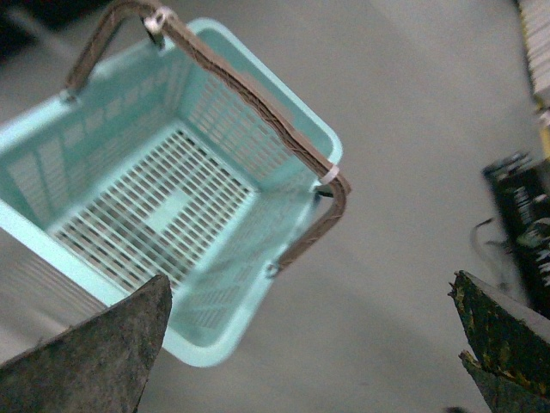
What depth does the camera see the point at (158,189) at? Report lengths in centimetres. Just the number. 55.3
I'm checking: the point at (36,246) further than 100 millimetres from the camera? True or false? True
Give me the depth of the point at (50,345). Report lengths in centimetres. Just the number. 6.5
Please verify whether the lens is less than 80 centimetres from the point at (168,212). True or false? True
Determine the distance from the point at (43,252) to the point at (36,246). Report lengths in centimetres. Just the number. 0.7
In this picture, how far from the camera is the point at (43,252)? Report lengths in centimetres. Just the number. 28.0
